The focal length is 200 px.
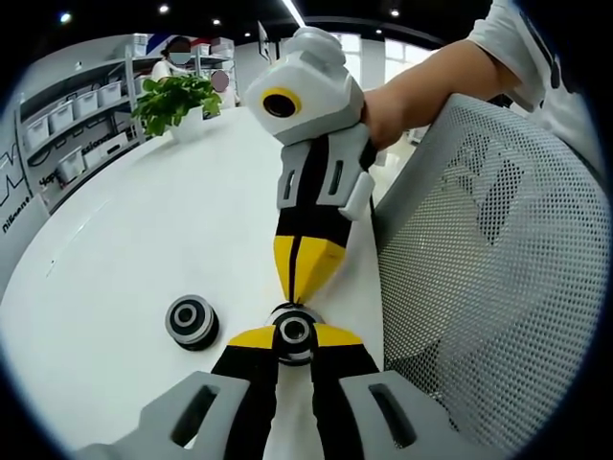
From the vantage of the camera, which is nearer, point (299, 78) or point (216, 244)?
point (299, 78)

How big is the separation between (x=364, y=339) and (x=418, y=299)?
0.206ft

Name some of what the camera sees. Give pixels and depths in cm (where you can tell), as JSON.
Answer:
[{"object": "wheel", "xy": [294, 332], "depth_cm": 12.6}, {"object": "grey mesh chair", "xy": [479, 269]}]

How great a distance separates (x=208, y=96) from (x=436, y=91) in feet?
2.361

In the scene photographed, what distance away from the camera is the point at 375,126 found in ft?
0.505

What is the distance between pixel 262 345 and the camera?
85mm

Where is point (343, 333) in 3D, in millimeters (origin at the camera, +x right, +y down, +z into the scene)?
(21, 51, 93)

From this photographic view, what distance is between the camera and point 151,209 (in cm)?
27.3

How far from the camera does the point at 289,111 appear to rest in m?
0.122

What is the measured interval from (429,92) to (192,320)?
0.306 meters

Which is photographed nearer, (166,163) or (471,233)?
(471,233)

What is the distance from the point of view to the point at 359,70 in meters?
3.707

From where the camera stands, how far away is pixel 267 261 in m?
0.192

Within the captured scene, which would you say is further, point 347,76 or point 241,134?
point 241,134

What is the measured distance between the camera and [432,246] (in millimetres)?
162

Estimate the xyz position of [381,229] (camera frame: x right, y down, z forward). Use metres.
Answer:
(0.097, -0.006, 0.238)

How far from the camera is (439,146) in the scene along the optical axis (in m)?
0.166

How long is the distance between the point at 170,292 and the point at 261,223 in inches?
5.09
